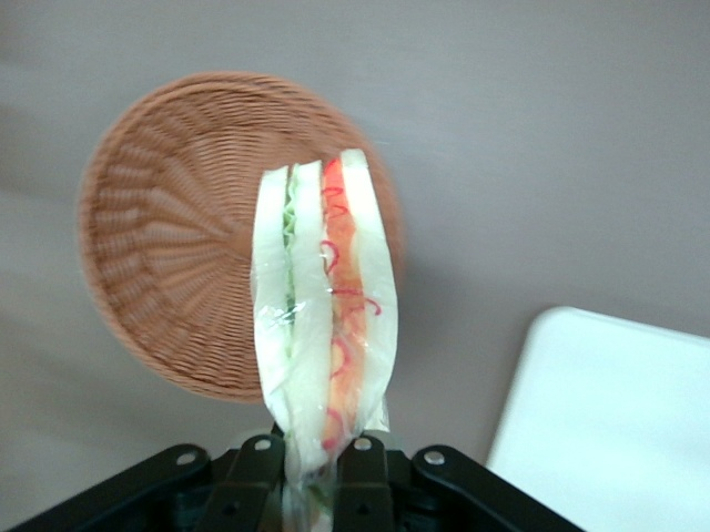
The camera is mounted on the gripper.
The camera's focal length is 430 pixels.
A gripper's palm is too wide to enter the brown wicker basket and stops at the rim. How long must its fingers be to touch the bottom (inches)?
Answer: 1.9
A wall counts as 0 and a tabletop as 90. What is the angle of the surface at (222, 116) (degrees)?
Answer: 28
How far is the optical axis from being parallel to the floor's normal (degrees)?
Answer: 11
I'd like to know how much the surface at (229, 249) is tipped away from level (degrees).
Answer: 5
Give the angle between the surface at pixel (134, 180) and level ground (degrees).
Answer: 59
